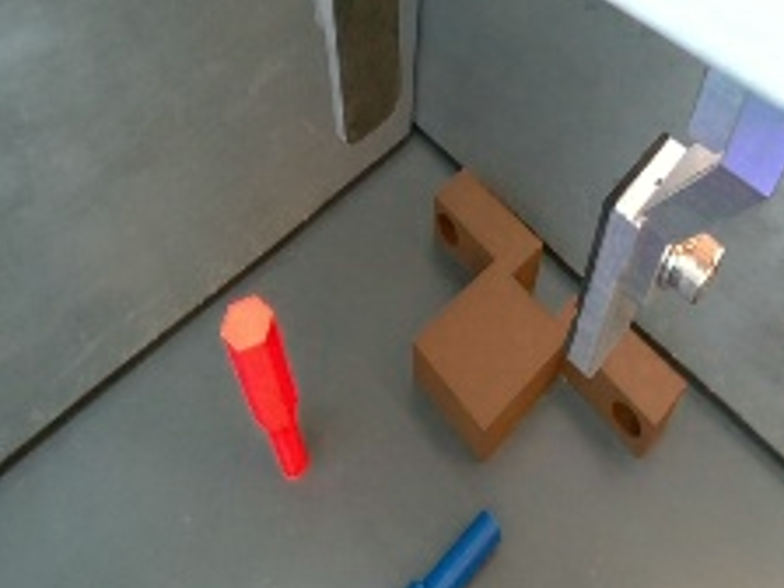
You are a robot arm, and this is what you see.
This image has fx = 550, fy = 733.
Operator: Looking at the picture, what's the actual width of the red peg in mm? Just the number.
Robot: 21
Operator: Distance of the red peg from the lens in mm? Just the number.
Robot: 234
